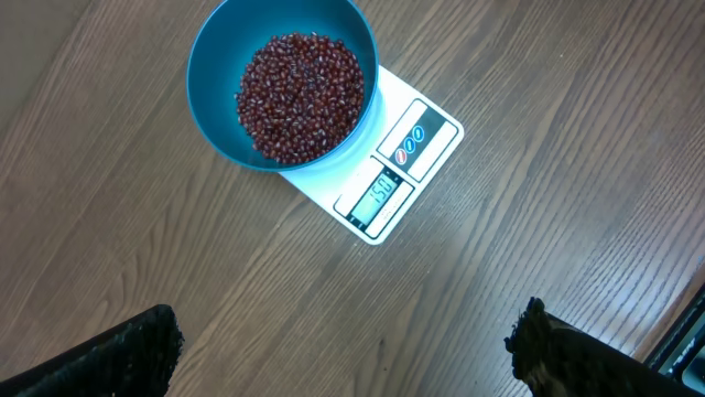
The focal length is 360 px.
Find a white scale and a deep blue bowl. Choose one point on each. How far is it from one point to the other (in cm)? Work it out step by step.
White scale: pixel (366, 183), depth ~ 36.5 cm
Deep blue bowl: pixel (246, 21), depth ~ 33.3 cm
Gap in the image plane ~ 18.9 cm
Depth gap = 36.5 - 33.3 = 3.2 cm
Straight-line distance = sqrt(gap in the image plane**2 + depth gap**2) = sqrt(18.9**2 + 3.2**2) = 19.2 cm
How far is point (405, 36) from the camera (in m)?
0.388
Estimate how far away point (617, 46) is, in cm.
35.6
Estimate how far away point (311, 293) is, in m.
0.384
